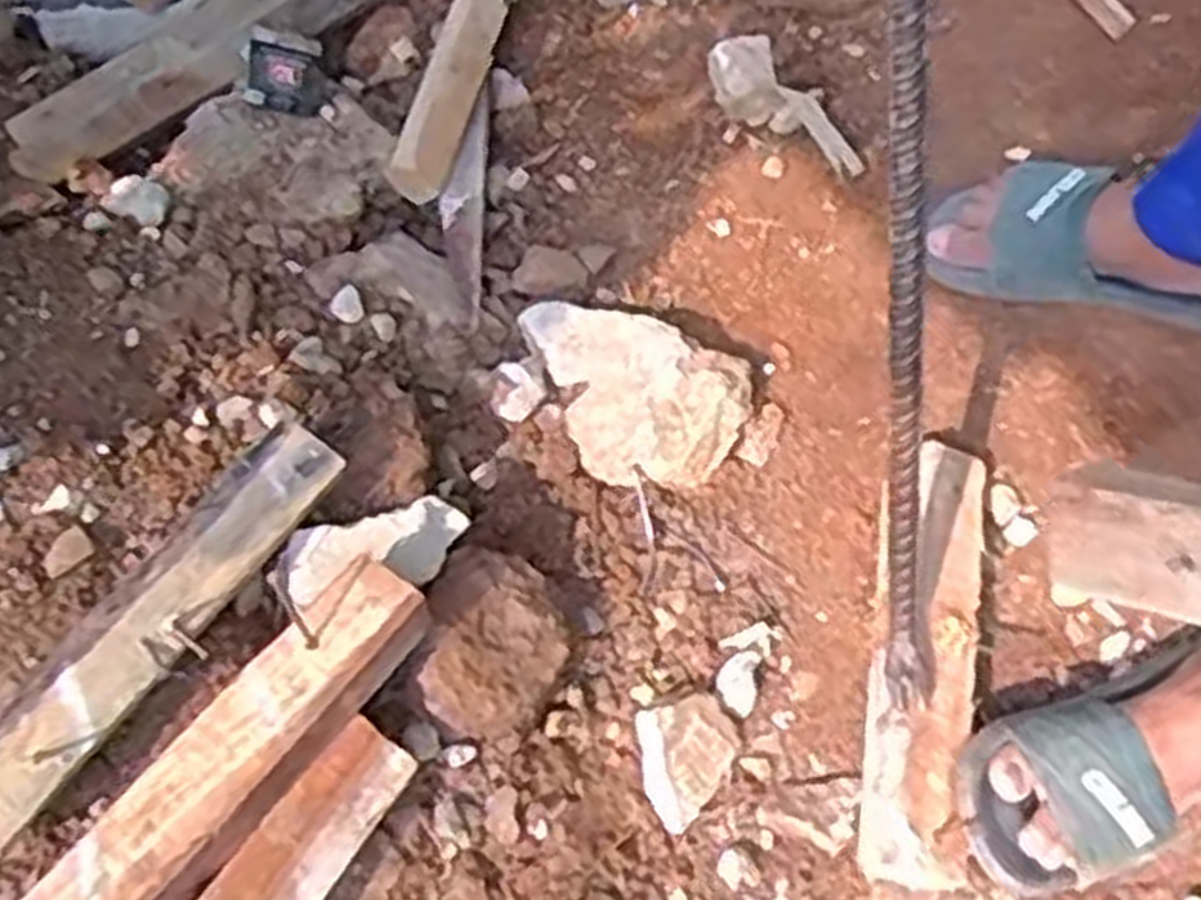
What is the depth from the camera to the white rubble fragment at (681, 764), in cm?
81.4
